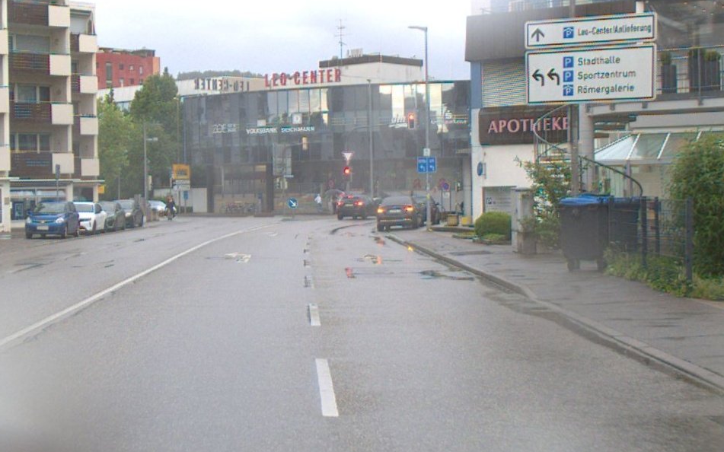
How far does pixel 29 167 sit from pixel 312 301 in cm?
5472

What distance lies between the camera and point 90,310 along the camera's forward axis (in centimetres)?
1609

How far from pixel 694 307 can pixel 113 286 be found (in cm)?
947

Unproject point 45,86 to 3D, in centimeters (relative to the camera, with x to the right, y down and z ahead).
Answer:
(-1908, -801, 7266)

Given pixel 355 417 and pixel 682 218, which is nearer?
pixel 355 417

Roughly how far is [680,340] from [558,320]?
2637 mm

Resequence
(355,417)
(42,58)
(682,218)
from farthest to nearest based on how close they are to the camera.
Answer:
(42,58), (682,218), (355,417)

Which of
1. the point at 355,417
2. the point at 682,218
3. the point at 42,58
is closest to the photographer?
the point at 355,417

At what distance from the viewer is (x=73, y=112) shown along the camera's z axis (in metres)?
71.8

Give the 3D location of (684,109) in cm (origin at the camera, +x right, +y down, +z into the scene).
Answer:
(737, -257, 2900)

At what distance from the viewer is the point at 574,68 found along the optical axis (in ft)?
77.8

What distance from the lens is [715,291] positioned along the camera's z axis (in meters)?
17.4

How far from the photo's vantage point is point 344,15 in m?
24.0

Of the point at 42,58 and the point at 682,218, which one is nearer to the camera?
the point at 682,218

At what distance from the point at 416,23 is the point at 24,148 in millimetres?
52458

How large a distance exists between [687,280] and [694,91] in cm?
1120

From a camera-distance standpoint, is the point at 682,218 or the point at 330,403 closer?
the point at 330,403

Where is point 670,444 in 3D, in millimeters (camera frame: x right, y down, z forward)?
(1936, 1311, 8017)

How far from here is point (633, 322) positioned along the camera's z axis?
48.7 ft

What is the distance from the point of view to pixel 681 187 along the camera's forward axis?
19.6 meters

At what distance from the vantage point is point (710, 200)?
62.4 feet

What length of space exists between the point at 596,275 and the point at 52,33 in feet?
188

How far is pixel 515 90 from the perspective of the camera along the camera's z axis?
24.0 metres
